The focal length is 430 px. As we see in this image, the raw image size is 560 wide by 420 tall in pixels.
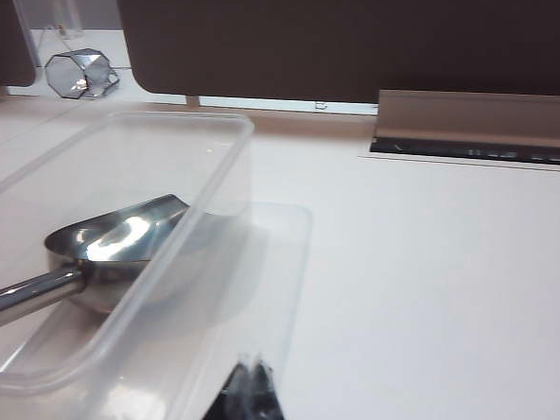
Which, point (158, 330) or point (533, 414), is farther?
point (158, 330)

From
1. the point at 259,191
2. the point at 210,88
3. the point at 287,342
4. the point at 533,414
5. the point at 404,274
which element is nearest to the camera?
the point at 533,414

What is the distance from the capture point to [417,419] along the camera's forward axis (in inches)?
9.42

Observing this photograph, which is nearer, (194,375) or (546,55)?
(194,375)

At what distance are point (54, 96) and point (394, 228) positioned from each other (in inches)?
27.56

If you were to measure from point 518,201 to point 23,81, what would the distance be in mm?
825

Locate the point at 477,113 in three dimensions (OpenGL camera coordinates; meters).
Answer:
(0.261, 0.129, -0.568)

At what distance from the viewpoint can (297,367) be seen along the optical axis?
27.5 cm

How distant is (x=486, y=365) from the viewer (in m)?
0.267

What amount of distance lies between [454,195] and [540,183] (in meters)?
0.097

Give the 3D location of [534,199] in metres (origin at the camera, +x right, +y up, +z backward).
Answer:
(0.256, 0.011, -0.431)

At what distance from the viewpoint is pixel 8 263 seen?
30.0 cm

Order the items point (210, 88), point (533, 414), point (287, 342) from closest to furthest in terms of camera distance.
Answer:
point (533, 414)
point (287, 342)
point (210, 88)

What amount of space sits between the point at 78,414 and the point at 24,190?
0.158 metres

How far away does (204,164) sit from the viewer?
410 millimetres

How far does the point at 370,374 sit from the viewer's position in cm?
26.7

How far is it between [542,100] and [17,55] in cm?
83.3

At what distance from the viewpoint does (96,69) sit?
0.797m

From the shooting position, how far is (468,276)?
0.338 meters

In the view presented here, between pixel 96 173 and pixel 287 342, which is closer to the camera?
pixel 287 342

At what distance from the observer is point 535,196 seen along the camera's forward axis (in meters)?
0.436

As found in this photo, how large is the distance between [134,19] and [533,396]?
0.693 m

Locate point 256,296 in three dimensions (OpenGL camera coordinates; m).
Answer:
(-0.018, -0.067, -0.334)
